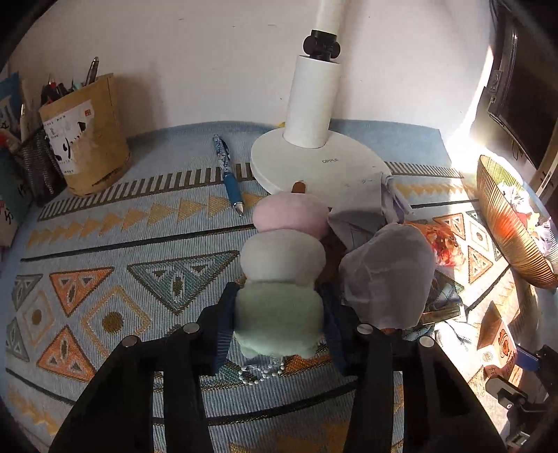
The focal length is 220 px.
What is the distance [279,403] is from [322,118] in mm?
243

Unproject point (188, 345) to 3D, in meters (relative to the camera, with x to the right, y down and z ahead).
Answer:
(-0.032, 0.041, 0.065)

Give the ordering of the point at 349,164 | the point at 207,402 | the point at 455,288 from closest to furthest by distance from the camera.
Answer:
the point at 207,402 < the point at 455,288 < the point at 349,164

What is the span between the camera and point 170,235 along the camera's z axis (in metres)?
0.153

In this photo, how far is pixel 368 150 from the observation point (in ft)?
0.784

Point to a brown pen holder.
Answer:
(87, 139)

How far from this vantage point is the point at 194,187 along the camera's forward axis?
0.188 meters

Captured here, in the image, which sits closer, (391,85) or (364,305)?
(364,305)

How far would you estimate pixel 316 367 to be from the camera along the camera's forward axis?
10.5 cm

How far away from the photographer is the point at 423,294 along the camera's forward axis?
89 millimetres

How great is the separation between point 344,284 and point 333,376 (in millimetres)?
57

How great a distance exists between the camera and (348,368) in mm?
64

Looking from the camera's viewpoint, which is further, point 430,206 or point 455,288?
point 430,206

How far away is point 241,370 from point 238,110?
281 mm

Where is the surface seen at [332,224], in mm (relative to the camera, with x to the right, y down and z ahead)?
(35, -5, 131)

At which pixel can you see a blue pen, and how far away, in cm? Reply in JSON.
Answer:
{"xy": [227, 171], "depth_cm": 19.4}

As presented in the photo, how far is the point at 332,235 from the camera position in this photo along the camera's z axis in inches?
5.62

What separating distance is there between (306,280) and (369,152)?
0.206 meters

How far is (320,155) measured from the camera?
8.41 inches
